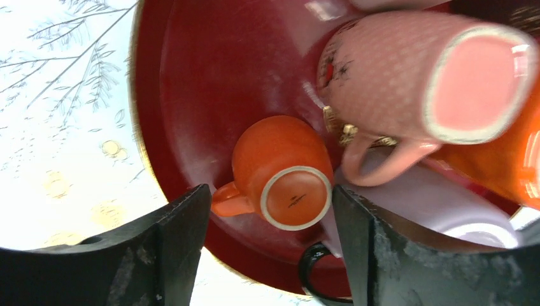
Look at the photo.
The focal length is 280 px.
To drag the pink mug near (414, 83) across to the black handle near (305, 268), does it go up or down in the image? Down.
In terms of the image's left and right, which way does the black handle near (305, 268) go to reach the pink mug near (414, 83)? Right.
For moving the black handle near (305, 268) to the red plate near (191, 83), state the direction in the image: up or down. Up.
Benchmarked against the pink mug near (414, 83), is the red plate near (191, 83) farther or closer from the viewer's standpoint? Farther.
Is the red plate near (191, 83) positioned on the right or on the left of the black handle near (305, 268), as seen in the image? Left.
